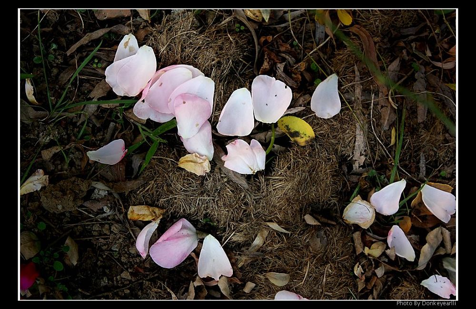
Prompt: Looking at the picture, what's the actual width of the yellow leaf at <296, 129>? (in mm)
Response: approx. 22 mm

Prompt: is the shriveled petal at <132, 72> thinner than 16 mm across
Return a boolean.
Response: false

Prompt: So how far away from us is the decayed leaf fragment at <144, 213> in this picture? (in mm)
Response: approx. 393 mm

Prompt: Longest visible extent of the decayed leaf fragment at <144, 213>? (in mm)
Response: approx. 36 mm

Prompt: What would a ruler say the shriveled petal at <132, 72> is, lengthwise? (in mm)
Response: approx. 51 mm

